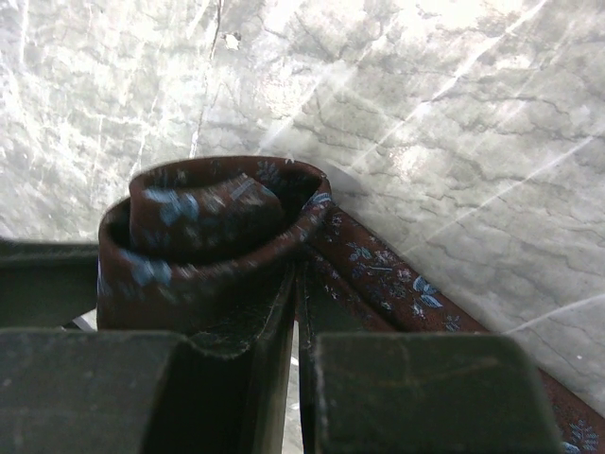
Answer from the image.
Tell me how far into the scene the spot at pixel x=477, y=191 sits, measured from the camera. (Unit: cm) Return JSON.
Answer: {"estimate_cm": 11}
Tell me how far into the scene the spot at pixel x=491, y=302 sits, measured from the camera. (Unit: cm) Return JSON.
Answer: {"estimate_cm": 12}
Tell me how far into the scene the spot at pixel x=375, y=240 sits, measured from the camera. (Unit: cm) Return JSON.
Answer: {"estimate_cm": 13}
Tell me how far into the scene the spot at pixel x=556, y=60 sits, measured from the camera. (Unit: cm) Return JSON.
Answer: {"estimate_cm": 9}
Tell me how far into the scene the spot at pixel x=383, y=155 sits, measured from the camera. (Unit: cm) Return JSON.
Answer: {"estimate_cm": 12}
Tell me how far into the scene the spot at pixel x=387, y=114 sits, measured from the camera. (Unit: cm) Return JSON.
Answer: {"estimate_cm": 12}
